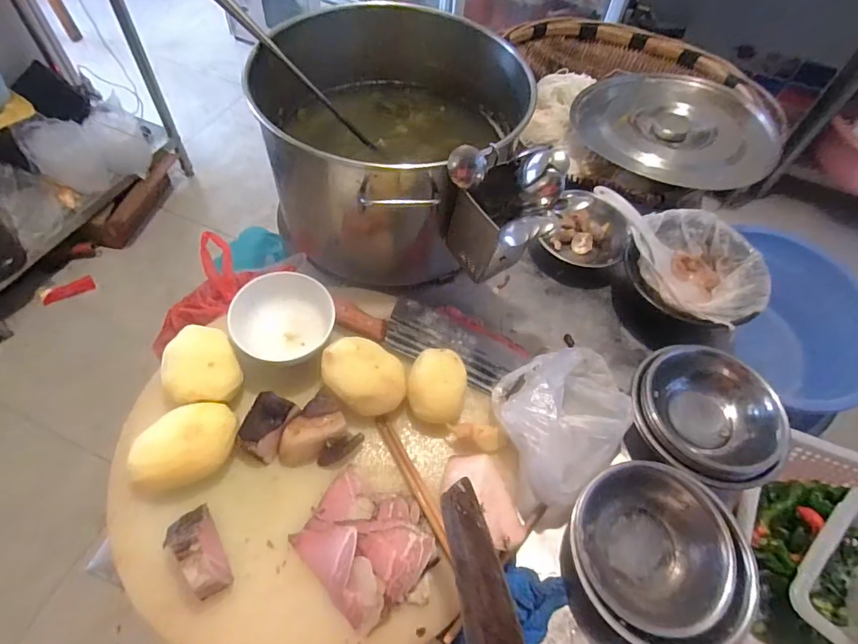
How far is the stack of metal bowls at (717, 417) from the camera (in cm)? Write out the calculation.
Endpoints: (624, 435), (791, 435)
Physical size ≈ 18.7 cm
Size in pixels = 791 - 624 = 167 px
Focal length ≈ 480 px
Depth = focal length × physical size / size in pixels = 480 × 18.7 / 167 = 53.7 cm
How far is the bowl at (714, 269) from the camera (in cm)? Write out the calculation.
Endpoints: (612, 283), (771, 283)
Physical size ≈ 21.6 cm
Size in pixels = 771 - 612 = 159 px
Depth = focal length × physical size / size in pixels = 480 × 21.6 / 159 = 65.2 cm
